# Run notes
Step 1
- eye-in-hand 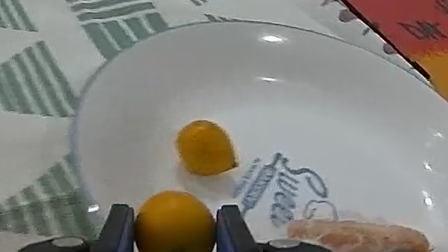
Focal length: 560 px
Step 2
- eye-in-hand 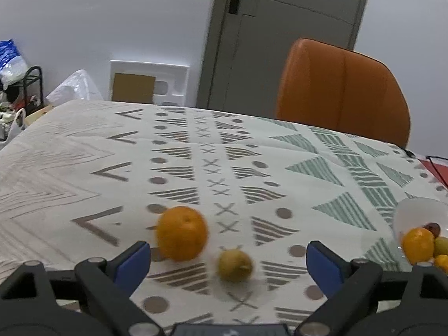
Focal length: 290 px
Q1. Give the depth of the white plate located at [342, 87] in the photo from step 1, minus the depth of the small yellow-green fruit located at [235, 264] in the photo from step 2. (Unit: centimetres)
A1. 10.1

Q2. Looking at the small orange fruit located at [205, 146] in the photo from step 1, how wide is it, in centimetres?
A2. 2.5

